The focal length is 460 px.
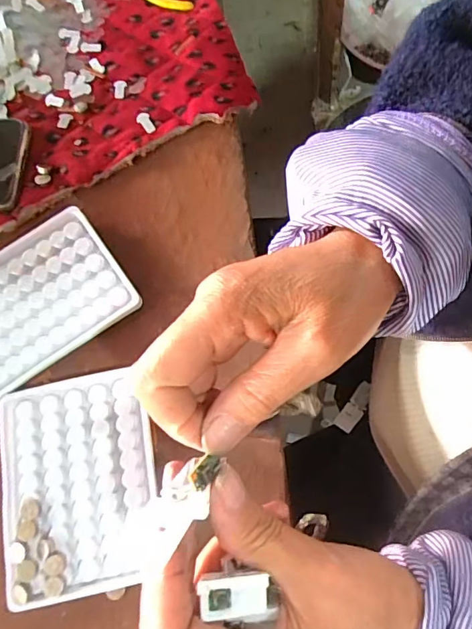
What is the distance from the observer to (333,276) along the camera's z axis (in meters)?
0.188

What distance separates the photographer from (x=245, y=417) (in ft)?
0.627

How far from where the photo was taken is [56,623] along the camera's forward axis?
28.8 cm

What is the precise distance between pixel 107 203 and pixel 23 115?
0.367 ft

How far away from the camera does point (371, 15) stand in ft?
4.126

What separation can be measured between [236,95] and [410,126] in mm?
201

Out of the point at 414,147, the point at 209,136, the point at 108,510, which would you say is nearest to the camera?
the point at 414,147

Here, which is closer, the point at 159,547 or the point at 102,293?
the point at 159,547

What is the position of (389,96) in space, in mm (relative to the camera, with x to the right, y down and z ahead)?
(94, -132, 269)

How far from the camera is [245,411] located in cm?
19.0

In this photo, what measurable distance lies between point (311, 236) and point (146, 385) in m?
0.115

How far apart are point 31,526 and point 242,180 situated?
0.913 feet

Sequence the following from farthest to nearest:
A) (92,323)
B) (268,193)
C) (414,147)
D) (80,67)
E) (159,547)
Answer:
1. (268,193)
2. (80,67)
3. (92,323)
4. (414,147)
5. (159,547)

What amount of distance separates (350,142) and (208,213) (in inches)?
5.72

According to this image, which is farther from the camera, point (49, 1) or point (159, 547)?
point (49, 1)

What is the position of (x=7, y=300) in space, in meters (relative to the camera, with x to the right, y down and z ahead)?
(-0.160, -0.010, 0.359)

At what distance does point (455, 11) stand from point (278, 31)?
1.153 feet

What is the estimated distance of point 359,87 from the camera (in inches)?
50.74

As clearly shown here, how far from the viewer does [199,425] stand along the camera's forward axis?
0.637 feet

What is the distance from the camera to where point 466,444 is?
0.292m

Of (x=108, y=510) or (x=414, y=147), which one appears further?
(x=108, y=510)

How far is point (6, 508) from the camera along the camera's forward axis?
314mm

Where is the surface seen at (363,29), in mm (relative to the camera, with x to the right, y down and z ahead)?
(369, -813, 1280)
